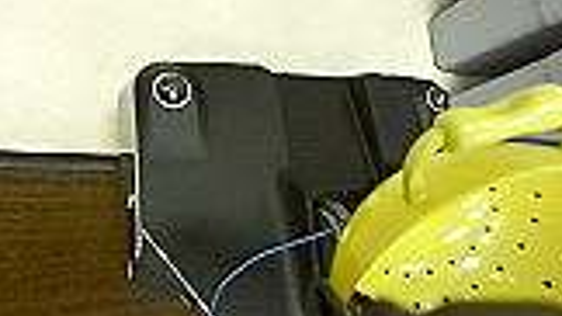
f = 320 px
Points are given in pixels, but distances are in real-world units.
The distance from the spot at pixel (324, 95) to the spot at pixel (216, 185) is 30 centimetres.
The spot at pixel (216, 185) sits 46 centimetres from the camera.
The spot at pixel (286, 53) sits 78 centimetres from the camera.
